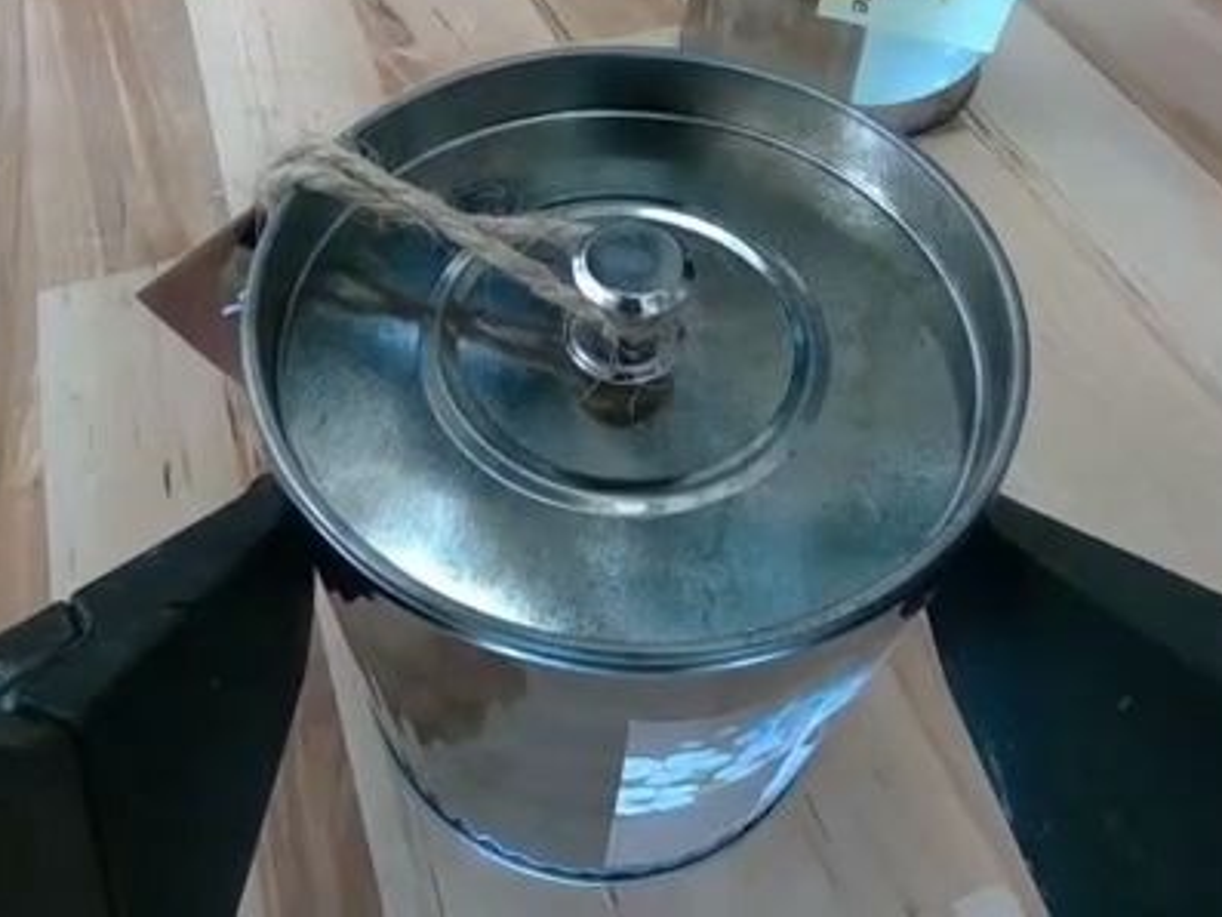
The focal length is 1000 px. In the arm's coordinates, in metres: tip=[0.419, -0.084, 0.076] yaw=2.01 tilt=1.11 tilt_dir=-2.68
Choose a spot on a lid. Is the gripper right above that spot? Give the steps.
Lid: pixel (666, 500)
Spot straight below the gripper: (624, 545)
Offset right in the picture ≈ 0.003 m
Offset up in the picture ≈ -0.008 m (measured parallel to the ground, though from here the point appears above the landing spot)
Picture right, in the arm's axes = (cos(yaw), sin(yaw)) = (cos(2.01), sin(2.01)) = (-0.425, 0.905)
Picture up, in the arm's axes = (-sin(yaw), cos(yaw)) = (-0.905, -0.425)
Move = offset right * picture right + offset up * picture up = 0.003 * (-0.425, 0.905) + (-0.008) * (-0.905, -0.425) = (0.006, 0.006) m
Target = tip + move = (0.419, -0.084) + (0.006, 0.006) = (0.425, -0.078) m
Length of the move = sqrt(0.006^2 + 0.006^2) = 0.008 m
Lined up (within 0.02 m)? 0.008 < 0.02, so yes
